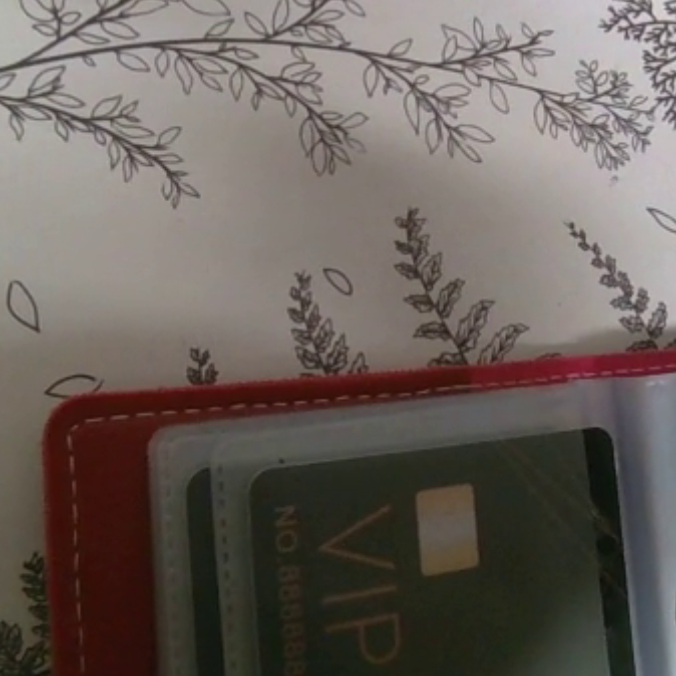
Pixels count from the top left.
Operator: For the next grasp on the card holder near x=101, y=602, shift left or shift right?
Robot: Left.
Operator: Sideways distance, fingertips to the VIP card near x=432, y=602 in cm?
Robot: Right by 1.0 cm.
